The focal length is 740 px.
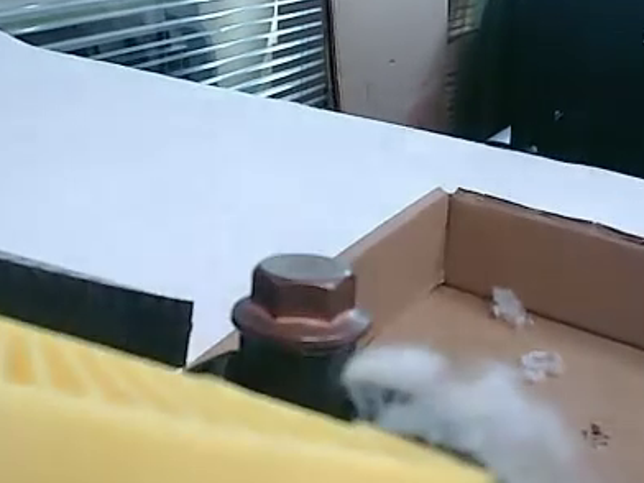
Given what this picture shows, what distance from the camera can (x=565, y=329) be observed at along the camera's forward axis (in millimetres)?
309

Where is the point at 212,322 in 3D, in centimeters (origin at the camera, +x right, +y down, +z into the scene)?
(-4.7, 3.5, 31.3)

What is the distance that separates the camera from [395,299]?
0.985 ft

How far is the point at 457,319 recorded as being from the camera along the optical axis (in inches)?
12.18

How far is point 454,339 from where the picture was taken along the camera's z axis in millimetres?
296

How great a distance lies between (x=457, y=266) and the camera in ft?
1.080

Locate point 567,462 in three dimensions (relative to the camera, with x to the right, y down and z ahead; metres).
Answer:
(0.079, 0.071, 0.238)

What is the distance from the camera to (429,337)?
0.296 m

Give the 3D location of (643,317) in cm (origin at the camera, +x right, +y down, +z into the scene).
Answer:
(12.7, 3.0, 29.5)

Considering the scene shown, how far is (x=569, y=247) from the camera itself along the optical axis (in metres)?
0.305

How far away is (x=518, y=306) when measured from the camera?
0.313 m

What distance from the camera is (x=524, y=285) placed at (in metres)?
0.317
